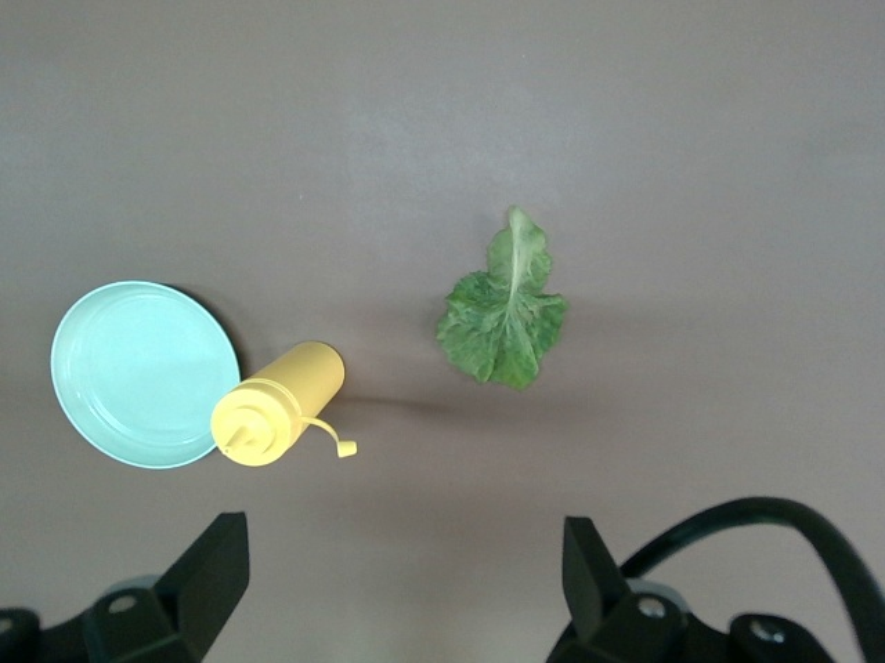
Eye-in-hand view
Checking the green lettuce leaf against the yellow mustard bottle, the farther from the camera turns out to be the green lettuce leaf.
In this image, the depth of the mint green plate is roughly 56 cm.
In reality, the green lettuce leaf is 11 cm wide.
